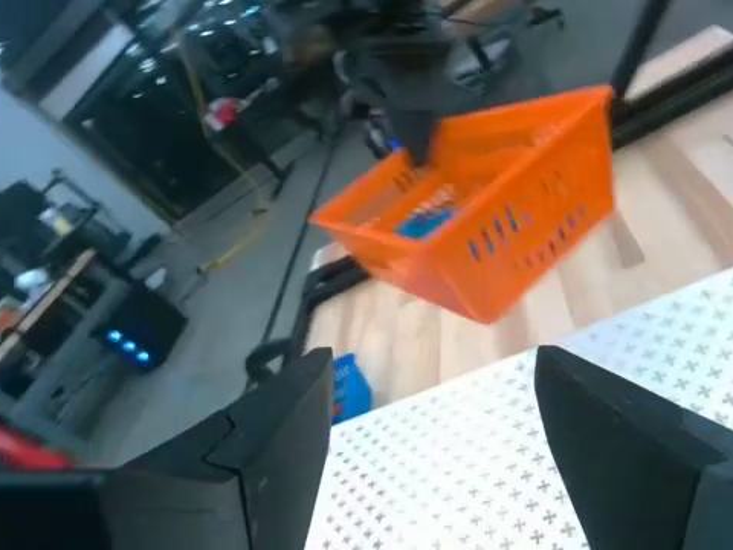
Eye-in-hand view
Measured from the camera, the farther of the point at x=154, y=100 and the point at x=416, y=512 is the point at x=154, y=100.
The actual distance between the point at x=416, y=512 and the point at x=237, y=410 is close to 25 cm.
From the lens, the point at x=237, y=410 is about 8 cm away.
In the real scene, the point at x=71, y=323 and the point at x=90, y=336 are separated by 19 cm, point to point.
In the real scene, the point at x=208, y=336 and the point at x=154, y=100 are separated by 280 cm, point to point.
The picture puts the point at x=116, y=292 at a depth of 412 cm.
The range from the camera to the point at x=90, y=336 is 372 cm.
